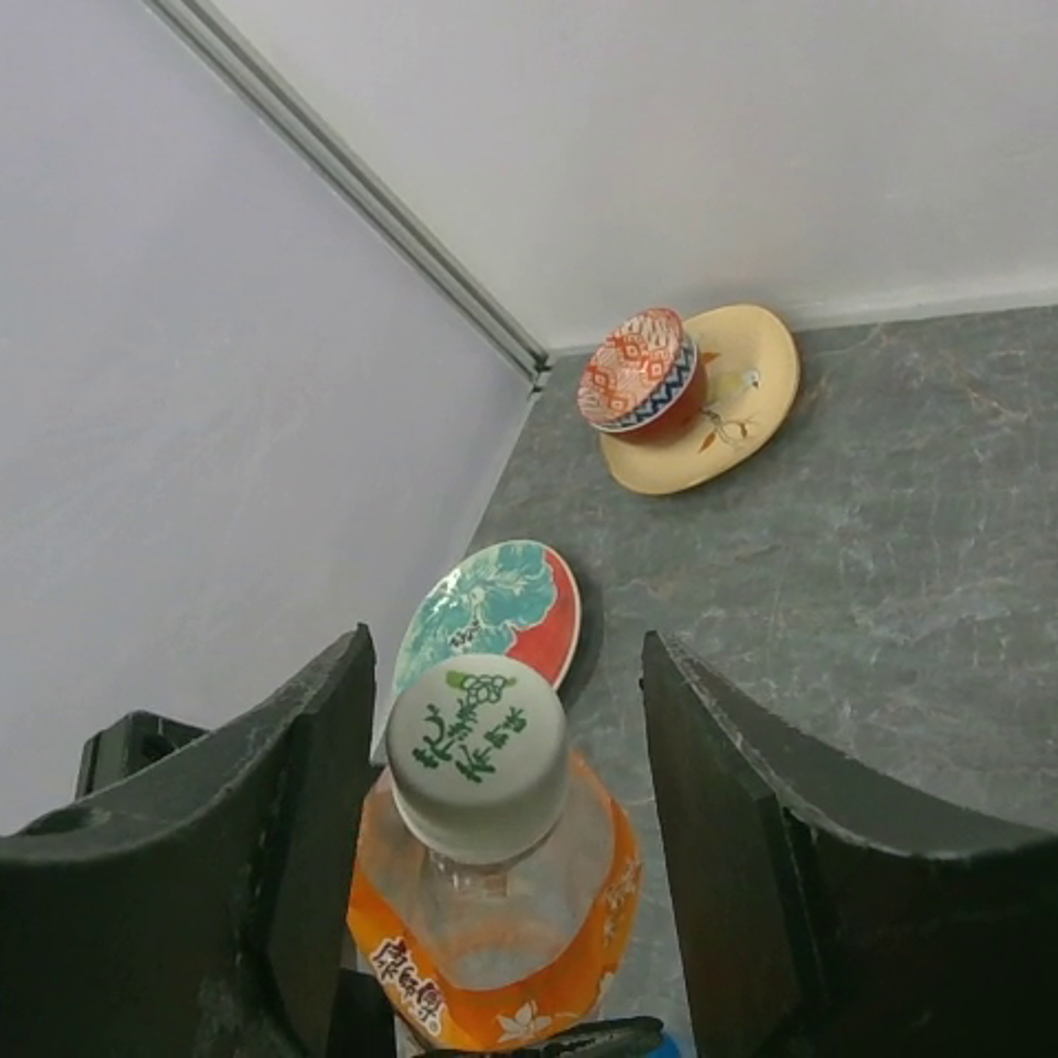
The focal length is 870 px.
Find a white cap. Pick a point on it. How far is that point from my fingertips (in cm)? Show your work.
Where the fingertips would meet: pixel (509, 651), depth ≈ 14.9 cm
White cap: pixel (477, 737), depth ≈ 13.2 cm
Ahead = object depth − fingertip depth = 13.2 − 14.9 = -1.7 cm
Right of the fingertips ≈ -0.5 cm
Down from the fingertips ≈ 1.1 cm
Straight-line distance = √(ahead² + right² + down²) = √((-1.7)² + (-0.5)² + 1.1²) = 2.1 cm
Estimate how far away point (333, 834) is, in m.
0.11
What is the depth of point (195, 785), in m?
0.08
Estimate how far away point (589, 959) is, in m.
0.17
